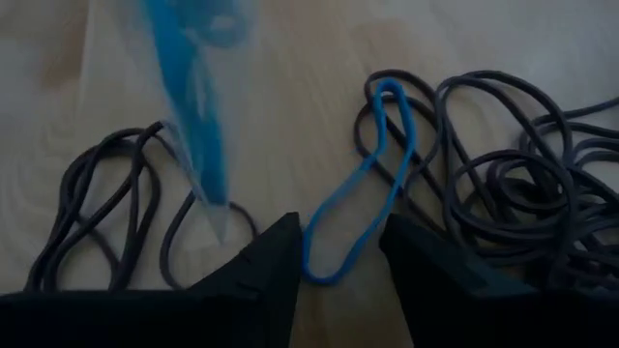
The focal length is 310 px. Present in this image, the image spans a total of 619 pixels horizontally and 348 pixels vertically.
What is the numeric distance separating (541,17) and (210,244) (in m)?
0.173

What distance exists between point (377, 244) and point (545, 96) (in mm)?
88

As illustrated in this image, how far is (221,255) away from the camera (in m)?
0.102

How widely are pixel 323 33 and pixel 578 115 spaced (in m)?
0.108

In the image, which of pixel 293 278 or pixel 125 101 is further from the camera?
pixel 125 101

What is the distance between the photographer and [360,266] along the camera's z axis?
0.329 ft

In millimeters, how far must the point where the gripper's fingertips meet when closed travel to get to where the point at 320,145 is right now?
32

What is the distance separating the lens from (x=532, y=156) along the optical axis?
0.107 metres

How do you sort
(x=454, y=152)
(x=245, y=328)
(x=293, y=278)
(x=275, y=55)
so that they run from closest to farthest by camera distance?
(x=245, y=328) < (x=293, y=278) < (x=454, y=152) < (x=275, y=55)

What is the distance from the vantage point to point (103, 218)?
0.107 m

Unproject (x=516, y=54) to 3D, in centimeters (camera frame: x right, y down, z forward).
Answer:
(8.8, -5.2, 13.4)

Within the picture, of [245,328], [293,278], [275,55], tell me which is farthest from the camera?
[275,55]

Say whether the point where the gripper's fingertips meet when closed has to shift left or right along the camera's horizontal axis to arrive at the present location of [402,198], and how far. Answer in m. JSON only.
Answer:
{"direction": "right", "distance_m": 0.020}

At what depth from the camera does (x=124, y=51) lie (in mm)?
138

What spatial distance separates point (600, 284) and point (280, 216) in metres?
0.099

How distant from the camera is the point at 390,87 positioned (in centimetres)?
12.7

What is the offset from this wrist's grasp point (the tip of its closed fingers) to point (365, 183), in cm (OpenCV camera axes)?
(0.8, -1.6, 0.2)

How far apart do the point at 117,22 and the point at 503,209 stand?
0.592 feet

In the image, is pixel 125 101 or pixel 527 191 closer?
pixel 527 191

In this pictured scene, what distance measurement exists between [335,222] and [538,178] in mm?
70

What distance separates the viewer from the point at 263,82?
13.0 cm

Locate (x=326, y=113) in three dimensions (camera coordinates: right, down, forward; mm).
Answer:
(6, -24, 123)

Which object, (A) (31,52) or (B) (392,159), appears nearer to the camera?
(B) (392,159)

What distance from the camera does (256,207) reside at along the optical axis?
10.8 cm

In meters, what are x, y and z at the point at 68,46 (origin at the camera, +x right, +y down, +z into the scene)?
(-0.109, -0.058, 0.139)

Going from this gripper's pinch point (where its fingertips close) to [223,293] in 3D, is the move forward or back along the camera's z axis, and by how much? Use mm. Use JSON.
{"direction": "back", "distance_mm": 51}

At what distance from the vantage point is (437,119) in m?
0.119
